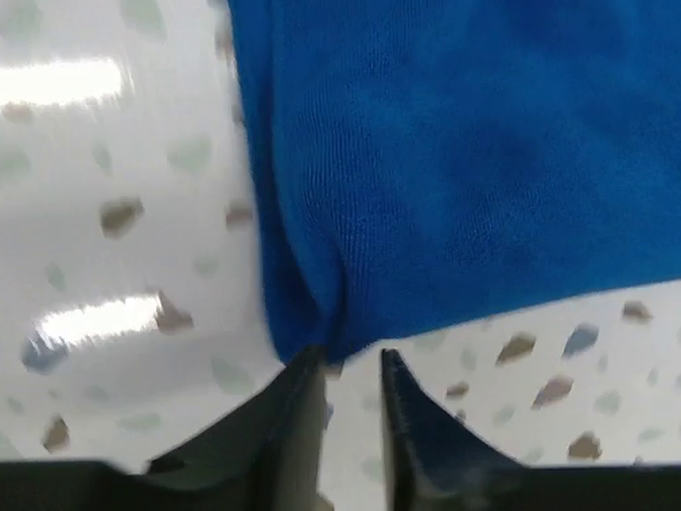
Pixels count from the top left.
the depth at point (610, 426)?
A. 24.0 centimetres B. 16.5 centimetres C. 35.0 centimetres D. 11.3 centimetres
A. 24.0 centimetres
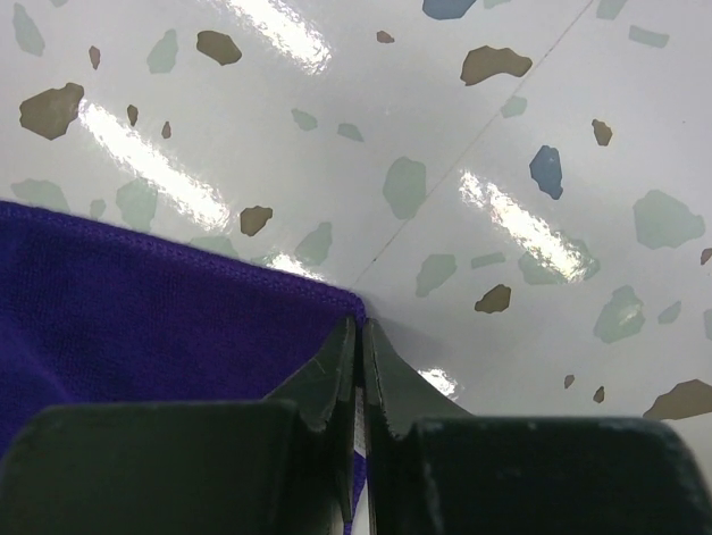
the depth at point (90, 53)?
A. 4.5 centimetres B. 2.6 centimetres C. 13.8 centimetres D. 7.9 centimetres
C. 13.8 centimetres
